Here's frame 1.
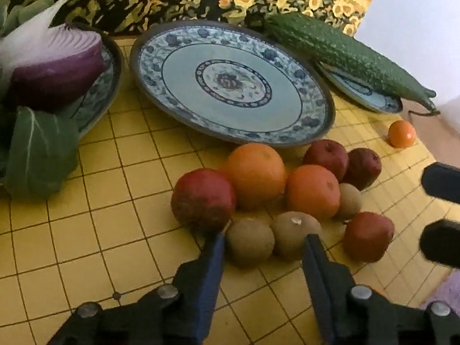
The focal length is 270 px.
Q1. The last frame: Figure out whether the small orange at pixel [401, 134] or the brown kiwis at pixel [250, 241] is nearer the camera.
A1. brown kiwis

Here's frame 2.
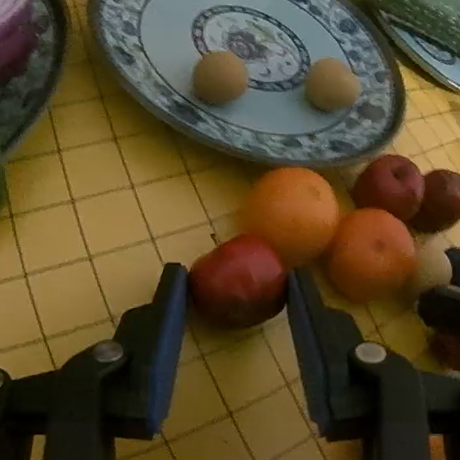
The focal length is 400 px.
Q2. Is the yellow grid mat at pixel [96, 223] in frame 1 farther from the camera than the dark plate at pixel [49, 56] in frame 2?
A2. no

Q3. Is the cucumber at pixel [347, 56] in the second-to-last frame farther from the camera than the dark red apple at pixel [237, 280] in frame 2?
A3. yes

